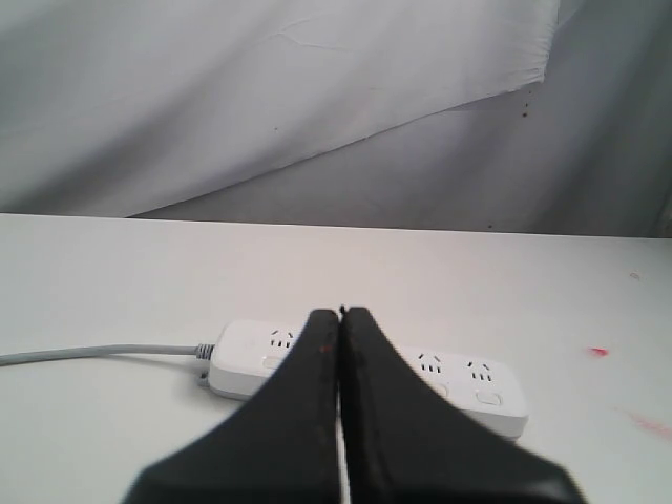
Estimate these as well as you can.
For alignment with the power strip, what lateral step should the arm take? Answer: 11 centimeters to the right
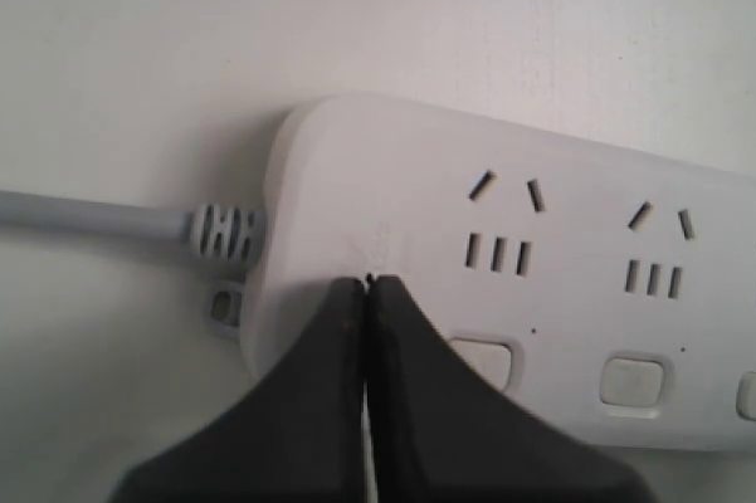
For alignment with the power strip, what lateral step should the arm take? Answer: 5 centimeters to the right
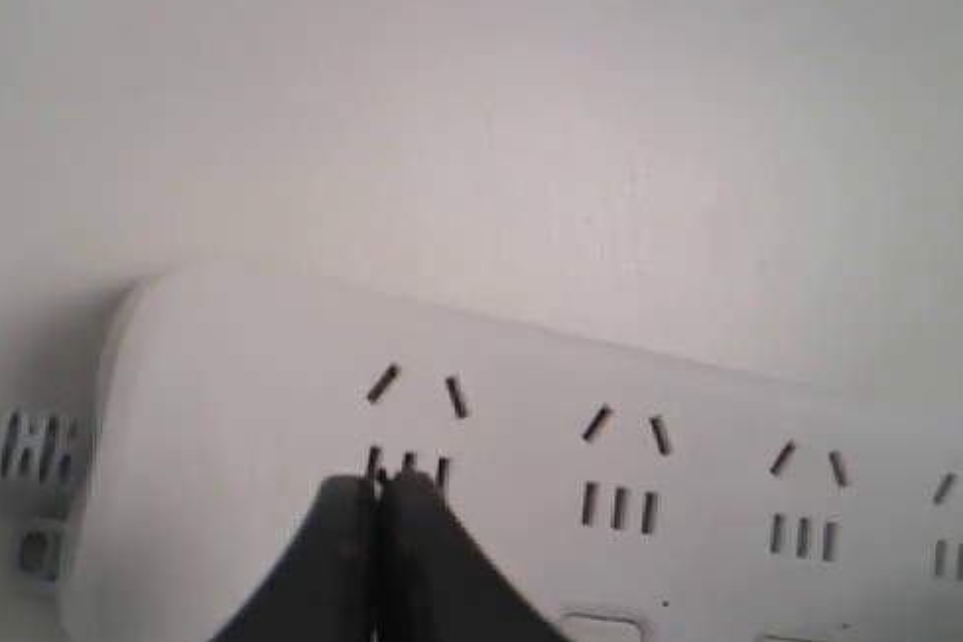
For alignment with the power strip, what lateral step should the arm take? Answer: 7 centimeters to the right
